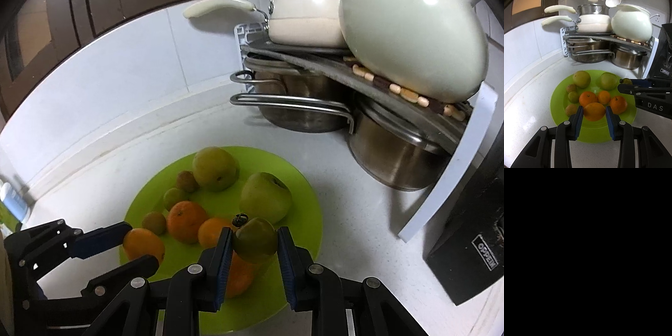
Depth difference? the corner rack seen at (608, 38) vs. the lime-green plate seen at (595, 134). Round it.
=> about 10 centimetres
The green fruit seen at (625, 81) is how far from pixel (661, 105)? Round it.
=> about 10 centimetres
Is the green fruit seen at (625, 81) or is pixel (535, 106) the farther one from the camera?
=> pixel (535, 106)
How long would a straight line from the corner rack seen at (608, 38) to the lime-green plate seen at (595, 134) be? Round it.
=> about 27 centimetres
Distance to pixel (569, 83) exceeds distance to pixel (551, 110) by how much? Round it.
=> about 7 centimetres
